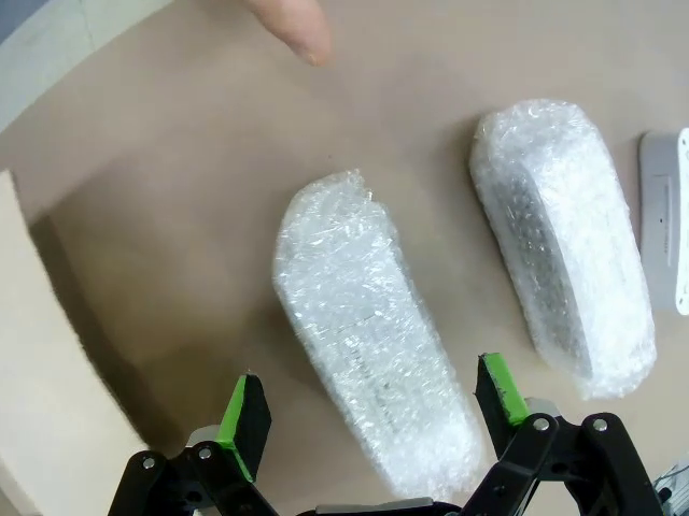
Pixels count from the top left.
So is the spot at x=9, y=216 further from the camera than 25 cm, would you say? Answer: No
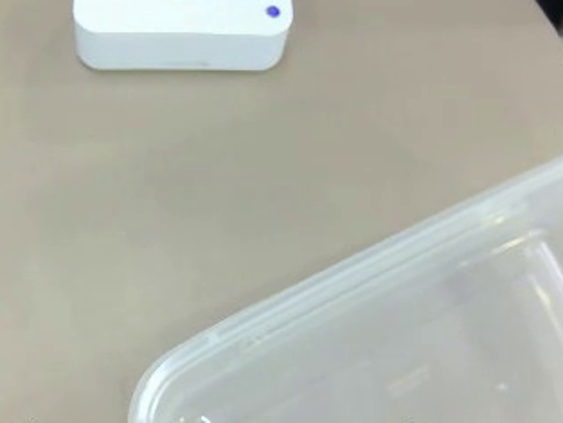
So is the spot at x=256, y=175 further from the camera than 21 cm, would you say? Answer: Yes
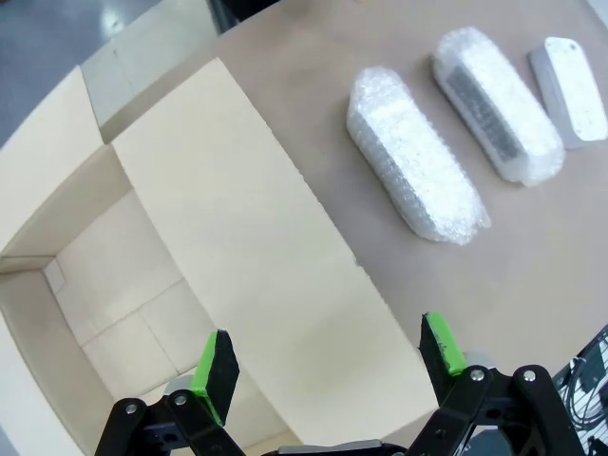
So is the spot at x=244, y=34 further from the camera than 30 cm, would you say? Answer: Yes
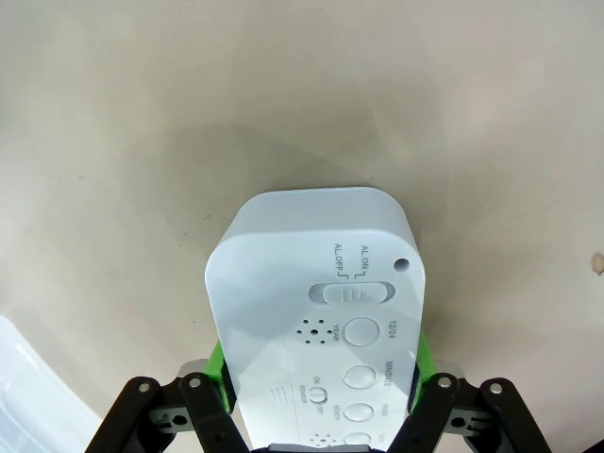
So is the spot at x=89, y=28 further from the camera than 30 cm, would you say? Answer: No
